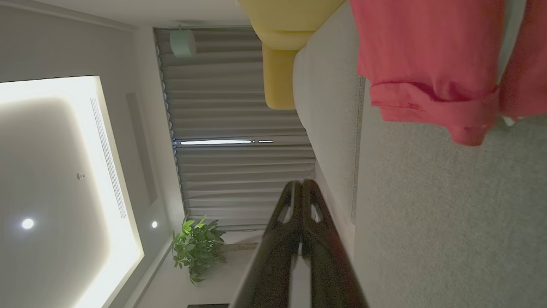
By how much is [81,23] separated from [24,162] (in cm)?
134.5

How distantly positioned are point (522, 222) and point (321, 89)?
742 millimetres

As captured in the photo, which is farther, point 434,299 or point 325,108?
point 325,108

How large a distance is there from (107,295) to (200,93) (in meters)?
2.513

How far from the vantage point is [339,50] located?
2.034 feet

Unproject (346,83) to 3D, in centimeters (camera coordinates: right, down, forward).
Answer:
(15.9, -15.4, 57.8)

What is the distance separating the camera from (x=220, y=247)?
358.6 cm

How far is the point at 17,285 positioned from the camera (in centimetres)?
206.5

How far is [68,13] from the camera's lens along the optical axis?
2.334m

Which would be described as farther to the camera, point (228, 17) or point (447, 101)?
point (228, 17)

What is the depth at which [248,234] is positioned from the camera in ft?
13.708

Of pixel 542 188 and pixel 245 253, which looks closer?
pixel 542 188

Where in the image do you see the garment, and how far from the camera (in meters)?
(439, 30), 0.122 meters

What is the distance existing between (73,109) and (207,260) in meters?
2.175

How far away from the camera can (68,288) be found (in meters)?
2.525

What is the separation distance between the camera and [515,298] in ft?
0.389

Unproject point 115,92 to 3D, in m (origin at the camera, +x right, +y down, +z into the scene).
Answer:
(-1.727, -0.667, 3.128)

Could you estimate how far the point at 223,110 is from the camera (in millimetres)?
3709
